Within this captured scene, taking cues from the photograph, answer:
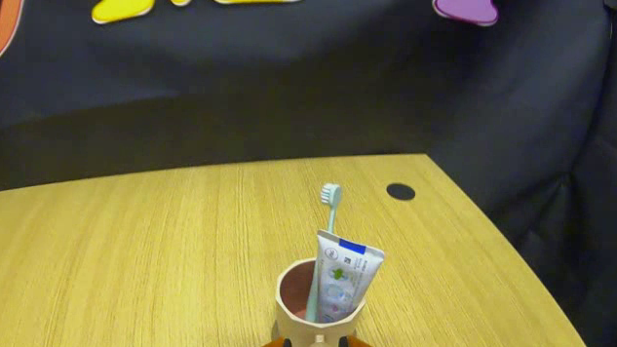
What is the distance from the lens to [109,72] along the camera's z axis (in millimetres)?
425

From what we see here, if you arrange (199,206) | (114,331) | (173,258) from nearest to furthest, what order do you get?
(114,331) < (173,258) < (199,206)

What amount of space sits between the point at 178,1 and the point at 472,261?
0.620 metres

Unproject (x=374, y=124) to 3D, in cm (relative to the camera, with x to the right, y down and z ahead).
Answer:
(12.0, -10.5, 55.7)

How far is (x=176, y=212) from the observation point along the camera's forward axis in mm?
464

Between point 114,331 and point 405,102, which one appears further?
point 405,102

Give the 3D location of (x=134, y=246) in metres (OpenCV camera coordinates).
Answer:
(-0.260, 0.112, 0.397)

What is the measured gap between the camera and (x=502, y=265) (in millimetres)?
388

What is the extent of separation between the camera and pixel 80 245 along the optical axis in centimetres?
39.1

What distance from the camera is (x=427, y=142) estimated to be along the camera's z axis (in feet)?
1.950

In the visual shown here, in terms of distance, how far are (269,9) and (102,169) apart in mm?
431

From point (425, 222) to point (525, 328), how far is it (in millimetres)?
244

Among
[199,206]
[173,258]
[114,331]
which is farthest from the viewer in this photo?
[199,206]

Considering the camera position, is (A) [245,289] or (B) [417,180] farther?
(B) [417,180]

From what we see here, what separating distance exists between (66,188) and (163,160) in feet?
0.851

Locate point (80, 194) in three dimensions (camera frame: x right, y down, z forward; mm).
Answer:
(-448, 27, 493)

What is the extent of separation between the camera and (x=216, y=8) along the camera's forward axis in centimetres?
38.4

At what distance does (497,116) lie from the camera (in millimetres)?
562

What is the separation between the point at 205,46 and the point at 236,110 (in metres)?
0.129

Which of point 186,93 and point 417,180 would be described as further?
point 417,180

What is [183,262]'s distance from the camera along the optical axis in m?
0.379

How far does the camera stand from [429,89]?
0.527m

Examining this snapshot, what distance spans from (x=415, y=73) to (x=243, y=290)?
478mm
